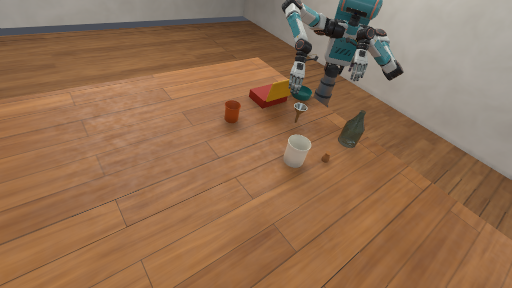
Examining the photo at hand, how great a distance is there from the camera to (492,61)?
2556mm

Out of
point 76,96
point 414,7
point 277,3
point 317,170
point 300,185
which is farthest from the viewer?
point 277,3

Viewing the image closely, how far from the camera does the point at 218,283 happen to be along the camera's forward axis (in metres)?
0.778

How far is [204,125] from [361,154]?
0.848m

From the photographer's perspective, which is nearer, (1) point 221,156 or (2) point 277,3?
(1) point 221,156

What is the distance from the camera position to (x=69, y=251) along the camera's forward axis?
2.541 feet

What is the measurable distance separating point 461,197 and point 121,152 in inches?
113.94

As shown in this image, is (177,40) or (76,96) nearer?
(76,96)

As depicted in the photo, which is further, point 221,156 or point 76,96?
point 76,96

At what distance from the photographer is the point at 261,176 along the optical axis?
1.124 meters

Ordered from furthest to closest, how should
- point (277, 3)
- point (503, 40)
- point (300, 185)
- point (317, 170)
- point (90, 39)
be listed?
point (277, 3), point (90, 39), point (503, 40), point (317, 170), point (300, 185)

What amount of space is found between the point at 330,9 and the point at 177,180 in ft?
12.325

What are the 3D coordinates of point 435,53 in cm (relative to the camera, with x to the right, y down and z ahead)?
(206.8, -104.3, 291.1)

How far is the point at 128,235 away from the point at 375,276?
853 millimetres

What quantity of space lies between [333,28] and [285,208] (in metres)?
1.310

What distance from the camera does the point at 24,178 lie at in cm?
92.7

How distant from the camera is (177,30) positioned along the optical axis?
4.228 m

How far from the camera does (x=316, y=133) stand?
1424mm

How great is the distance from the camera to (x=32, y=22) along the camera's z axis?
345.3 centimetres

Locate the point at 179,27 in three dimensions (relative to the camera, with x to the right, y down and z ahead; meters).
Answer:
(-1.314, -2.001, 4.338)

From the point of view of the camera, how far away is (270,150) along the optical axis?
125.8 centimetres

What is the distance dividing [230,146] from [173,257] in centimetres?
56.6

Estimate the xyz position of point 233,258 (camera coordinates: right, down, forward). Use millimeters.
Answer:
(-75, 381, 841)
